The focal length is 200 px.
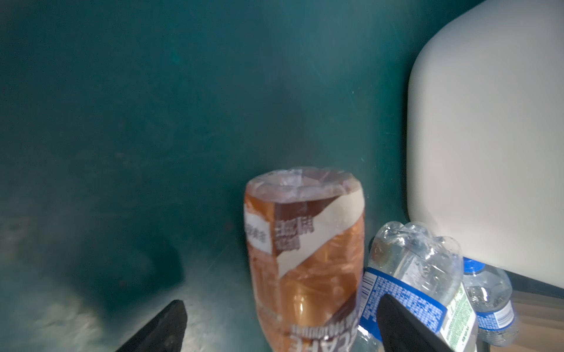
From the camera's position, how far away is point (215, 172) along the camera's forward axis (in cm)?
11.0

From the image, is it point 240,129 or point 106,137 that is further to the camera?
point 240,129

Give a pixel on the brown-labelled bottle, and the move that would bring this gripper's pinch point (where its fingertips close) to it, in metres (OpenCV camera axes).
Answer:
(305, 243), offset (0.012, -0.032, -0.014)

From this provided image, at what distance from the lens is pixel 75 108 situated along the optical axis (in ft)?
0.27

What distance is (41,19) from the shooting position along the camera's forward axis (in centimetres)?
7.5

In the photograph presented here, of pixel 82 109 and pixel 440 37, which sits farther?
pixel 440 37

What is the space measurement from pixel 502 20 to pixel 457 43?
0.078 ft

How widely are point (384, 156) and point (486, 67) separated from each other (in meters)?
0.08

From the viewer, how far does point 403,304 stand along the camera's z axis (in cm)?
14.3

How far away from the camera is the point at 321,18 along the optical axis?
137 millimetres

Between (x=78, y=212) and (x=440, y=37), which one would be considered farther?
(x=440, y=37)

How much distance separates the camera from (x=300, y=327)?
0.09 meters

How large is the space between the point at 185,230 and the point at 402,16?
0.25 meters

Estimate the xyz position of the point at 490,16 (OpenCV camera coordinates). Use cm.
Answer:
(15.0, -11.9, 14.1)

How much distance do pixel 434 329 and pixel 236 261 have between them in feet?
0.48

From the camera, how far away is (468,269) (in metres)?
0.22

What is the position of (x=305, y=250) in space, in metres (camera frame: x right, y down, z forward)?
(0.011, 0.022, 0.081)

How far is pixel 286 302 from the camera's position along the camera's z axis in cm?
8.7
